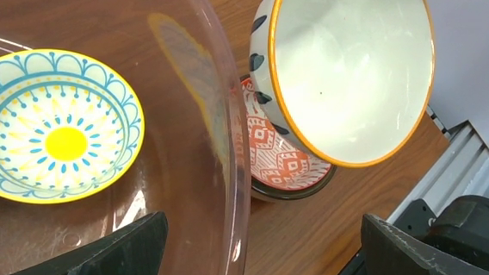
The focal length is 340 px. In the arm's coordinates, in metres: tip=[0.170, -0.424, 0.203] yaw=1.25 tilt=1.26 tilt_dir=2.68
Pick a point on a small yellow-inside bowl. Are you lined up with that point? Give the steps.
Small yellow-inside bowl: pixel (64, 128)
Where the gripper would land if it went straight down: (242, 237)
Gap right in the picture ≈ -0.119 m
Gap up in the picture ≈ 0.108 m
Picture right, in the arm's axes = (cos(yaw), sin(yaw)) = (cos(1.25), sin(1.25)) = (0.315, 0.949)
Picture up, in the arm's axes = (-sin(yaw), cos(yaw)) = (-0.949, 0.315)
Move = gap right × picture right + gap up × picture up = -0.119 × (0.315, 0.949) + 0.108 × (-0.949, 0.315) = (-0.140, -0.079) m
Goal = tip + move = (0.170, -0.424) + (-0.140, -0.079) = (0.030, -0.503) m
Length of the move = √((-0.140)² + (-0.079)²) = 0.161 m
Lined up (within 0.02 m)? 0.161 ≥ 0.02, so no
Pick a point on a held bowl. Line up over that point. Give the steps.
Held bowl: pixel (353, 55)
Where the gripper would land if it went straight down: (242, 237)
Gap right in the picture ≈ 0.059 m
Gap up in the picture ≈ 0.113 m
Picture right, in the arm's axes = (cos(yaw), sin(yaw)) = (cos(1.25), sin(1.25)) = (0.315, 0.949)
Picture up, in the arm's axes = (-sin(yaw), cos(yaw)) = (-0.949, 0.315)
Move = gap right × picture right + gap up × picture up = 0.059 × (0.315, 0.949) + 0.113 × (-0.949, 0.315) = (-0.089, 0.092) m
Goal = tip + move = (0.170, -0.424) + (-0.089, 0.092) = (0.081, -0.332) m
Length of the move = √((-0.089)² + 0.092²) = 0.128 m
Lined up to begin with (within 0.02 m)? 0.128 ≥ 0.02, so no
